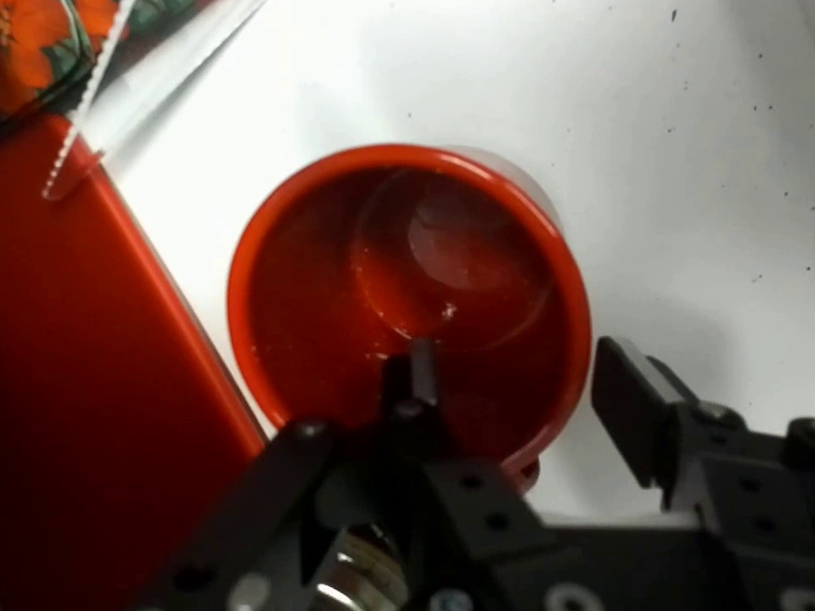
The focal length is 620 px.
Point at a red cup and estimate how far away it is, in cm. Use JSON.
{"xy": [402, 247], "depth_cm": 21.1}
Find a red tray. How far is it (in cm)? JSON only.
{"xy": [51, 404], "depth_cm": 28.2}
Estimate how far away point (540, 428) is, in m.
0.154
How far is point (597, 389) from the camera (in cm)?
17.8
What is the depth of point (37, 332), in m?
0.272
